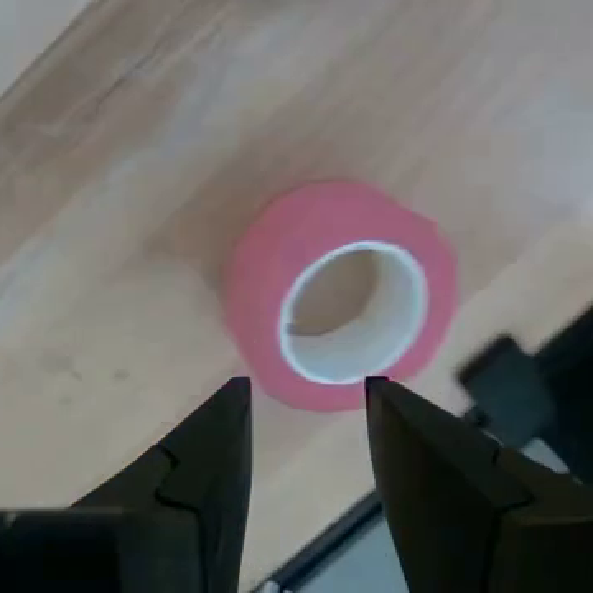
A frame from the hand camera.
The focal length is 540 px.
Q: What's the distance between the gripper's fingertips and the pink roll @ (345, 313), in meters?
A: My estimate: 0.06 m.
